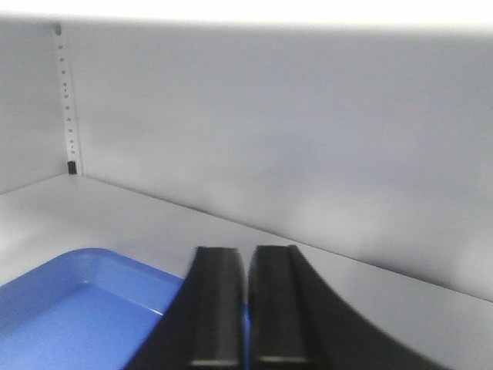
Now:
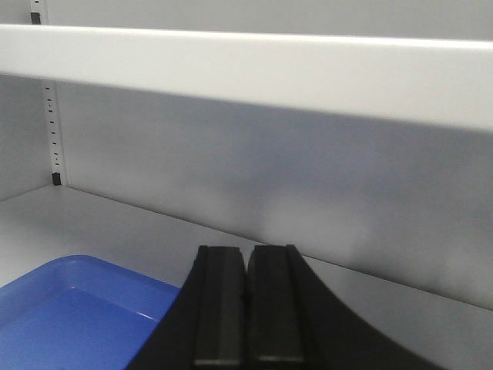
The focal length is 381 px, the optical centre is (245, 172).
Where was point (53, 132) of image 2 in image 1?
[69, 119]
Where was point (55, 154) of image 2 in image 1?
[71, 142]
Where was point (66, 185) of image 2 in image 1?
[82, 174]
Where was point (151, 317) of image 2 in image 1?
hidden
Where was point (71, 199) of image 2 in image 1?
[86, 188]
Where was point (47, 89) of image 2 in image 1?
[63, 72]
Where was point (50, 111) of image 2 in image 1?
[66, 96]
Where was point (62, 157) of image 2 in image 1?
[78, 145]
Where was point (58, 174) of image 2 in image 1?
[73, 163]
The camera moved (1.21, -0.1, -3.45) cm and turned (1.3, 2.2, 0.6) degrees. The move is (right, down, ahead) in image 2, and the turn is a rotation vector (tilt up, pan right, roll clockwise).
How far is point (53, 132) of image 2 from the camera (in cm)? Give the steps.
In image 1: (69, 119)
Lens distortion: small
Corrected for the turn = (69, 119) rotated by (-1.3, -2.2, -0.6) degrees = (51, 129)
Parallax in y = 129 - 132 = -3 px, too small to triangulate
Depth by eye ≈ 70.2 cm
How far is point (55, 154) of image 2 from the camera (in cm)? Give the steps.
In image 1: (71, 142)
Lens distortion: small
Corrected for the turn = (71, 142) rotated by (-1.3, -2.2, -0.6) degrees = (53, 152)
Parallax in x = 53 - 55 = -2 px, too small to triangulate
Depth by eye ≈ 71.5 cm
